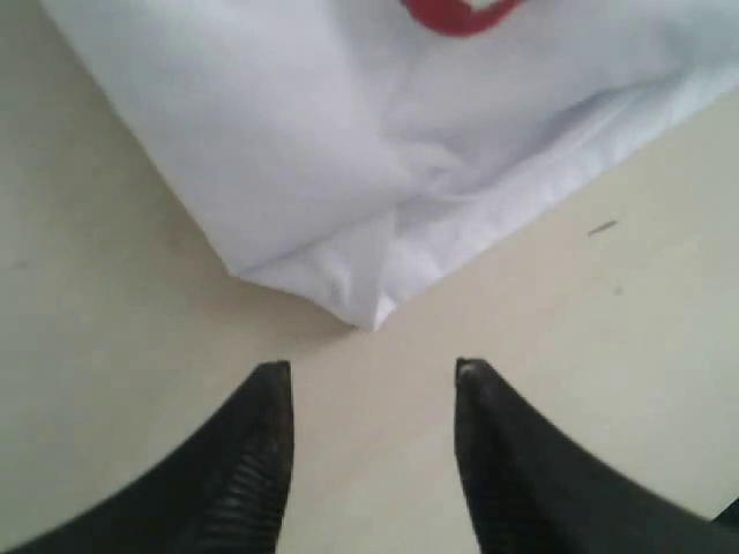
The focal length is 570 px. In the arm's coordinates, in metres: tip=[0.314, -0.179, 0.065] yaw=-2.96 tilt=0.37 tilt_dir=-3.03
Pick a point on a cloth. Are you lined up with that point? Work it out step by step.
Cloth: at (350, 149)
Going straight down, the gripper lands at: (301, 287)
Offset right in the image: about 0.012 m
Offset up in the image: about 0.044 m
Image right, in the arm's axes = (cos(yaw), sin(yaw)) = (cos(-2.96), sin(-2.96)) = (-0.984, -0.181)
Image up, in the arm's axes = (-sin(yaw), cos(yaw)) = (0.181, -0.984)
Move = offset right * image right + offset up * image up = 0.012 * (-0.984, -0.181) + 0.044 * (0.181, -0.984) = (-0.004, -0.045) m
Target = tip + move = (0.314, -0.179) + (-0.004, -0.045) = (0.310, -0.224) m
Length of the move = sqrt((-0.004)^2 + (-0.045)^2) = 0.045 m
Lined up (within 0.02 m)? 0.045 >= 0.02, so no
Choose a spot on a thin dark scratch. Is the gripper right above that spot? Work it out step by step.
Thin dark scratch: at (612, 224)
Going straight down, the gripper lands at: (301, 287)
Offset right in the image: about 0.132 m
Offset up in the image: about -0.001 m
Image right, in the arm's axes = (cos(yaw), sin(yaw)) = (cos(-2.96), sin(-2.96)) = (-0.984, -0.181)
Image up, in the arm's axes = (-sin(yaw), cos(yaw)) = (0.181, -0.984)
Move = offset right * image right + offset up * image up = 0.132 * (-0.984, -0.181) + (-0.001) * (0.181, -0.984) = (-0.130, -0.023) m
Target = tip + move = (0.314, -0.179) + (-0.130, -0.023) = (0.184, -0.202) m
Length of the move = sqrt((-0.130)^2 + (-0.023)^2) = 0.132 m
Lined up (within 0.02 m)? 0.132 >= 0.02, so no
